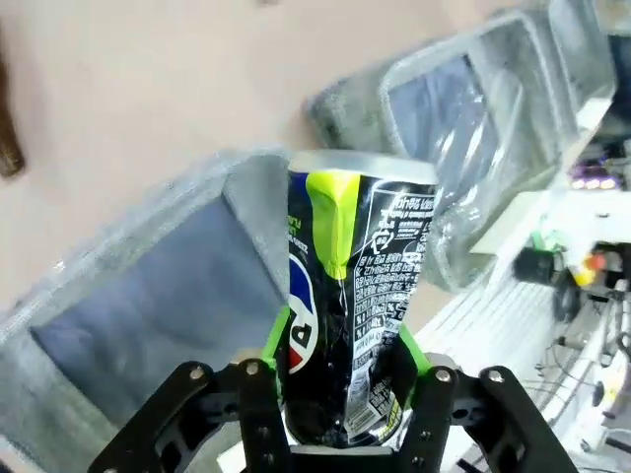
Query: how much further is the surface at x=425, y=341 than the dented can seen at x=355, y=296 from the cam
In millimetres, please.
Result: Approx. 501 mm
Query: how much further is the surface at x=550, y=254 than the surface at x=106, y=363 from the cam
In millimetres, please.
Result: Approx. 382 mm
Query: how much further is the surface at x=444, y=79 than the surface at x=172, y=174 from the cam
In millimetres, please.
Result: Approx. 101 mm
